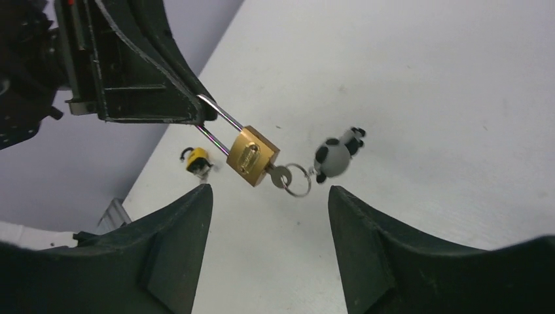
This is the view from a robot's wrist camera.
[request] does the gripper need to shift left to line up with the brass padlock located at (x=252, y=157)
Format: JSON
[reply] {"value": true}
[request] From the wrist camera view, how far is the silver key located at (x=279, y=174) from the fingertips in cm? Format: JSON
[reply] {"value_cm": 2.4}
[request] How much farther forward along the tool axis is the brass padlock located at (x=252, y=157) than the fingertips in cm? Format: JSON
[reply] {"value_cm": 2.9}
